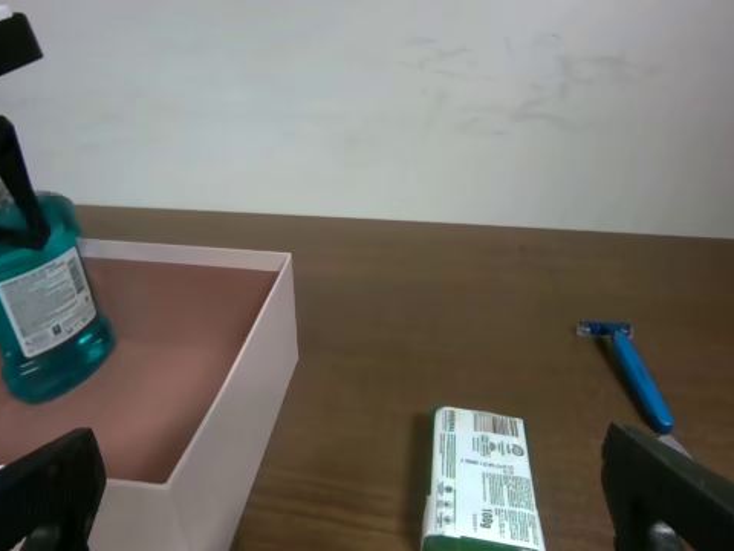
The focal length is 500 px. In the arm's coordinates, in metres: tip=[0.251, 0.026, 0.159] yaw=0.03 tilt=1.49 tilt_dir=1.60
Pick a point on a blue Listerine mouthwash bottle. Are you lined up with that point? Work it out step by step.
Blue Listerine mouthwash bottle: pixel (35, 314)
Spot straight below the gripper: below the picture
Offset right in the picture ≈ -0.194 m
Offset up in the picture ≈ 0.193 m
Picture right, in the arm's axes = (cos(yaw), sin(yaw)) = (cos(0.03), sin(0.03)) = (1.000, 0.030)
Picture up, in the arm's axes = (-sin(yaw), cos(yaw)) = (-0.030, 1.000)
Move = offset right * picture right + offset up * picture up = -0.194 * (1.000, 0.030) + 0.193 * (-0.030, 1.000) = (-0.200, 0.187) m
Goal = tip + move = (0.251, 0.026) + (-0.200, 0.187) = (0.051, 0.213) m
Length of the move = sqrt((-0.200)^2 + 0.187^2) = 0.274 m
Lined up (within 0.02 m)? 0.274 >= 0.02, so no
